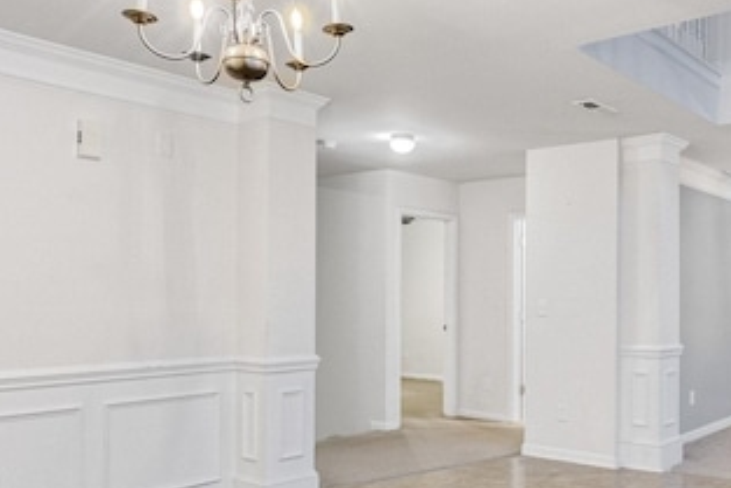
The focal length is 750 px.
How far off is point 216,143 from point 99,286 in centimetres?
105

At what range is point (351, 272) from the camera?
7418mm

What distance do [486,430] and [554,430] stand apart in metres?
1.36

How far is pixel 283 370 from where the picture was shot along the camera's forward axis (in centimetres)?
453

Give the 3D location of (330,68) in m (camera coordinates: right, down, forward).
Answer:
(-0.15, -0.90, 4.10)

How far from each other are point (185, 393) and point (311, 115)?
1.77m

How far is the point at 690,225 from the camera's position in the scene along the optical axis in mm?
6156

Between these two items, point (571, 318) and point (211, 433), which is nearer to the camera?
point (211, 433)

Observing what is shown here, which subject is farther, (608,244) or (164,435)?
(608,244)

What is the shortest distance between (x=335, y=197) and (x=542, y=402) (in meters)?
3.02

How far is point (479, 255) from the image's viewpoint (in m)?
7.72

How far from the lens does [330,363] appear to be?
7274 mm

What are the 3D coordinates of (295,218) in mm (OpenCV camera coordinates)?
(-386, -142, 4644)

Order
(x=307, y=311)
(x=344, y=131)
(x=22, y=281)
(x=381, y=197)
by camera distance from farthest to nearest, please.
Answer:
1. (x=381, y=197)
2. (x=344, y=131)
3. (x=307, y=311)
4. (x=22, y=281)

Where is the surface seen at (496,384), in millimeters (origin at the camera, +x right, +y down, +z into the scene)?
(1340, 1429, 7492)

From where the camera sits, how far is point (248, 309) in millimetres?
4582

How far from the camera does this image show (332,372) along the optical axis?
7272 millimetres

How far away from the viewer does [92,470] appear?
13.3 ft

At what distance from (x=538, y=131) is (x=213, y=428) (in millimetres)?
2895

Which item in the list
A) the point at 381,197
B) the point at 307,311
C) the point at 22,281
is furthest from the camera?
the point at 381,197

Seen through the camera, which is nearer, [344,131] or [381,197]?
[344,131]

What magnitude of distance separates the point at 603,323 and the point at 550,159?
1361 mm

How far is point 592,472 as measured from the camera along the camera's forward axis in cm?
515
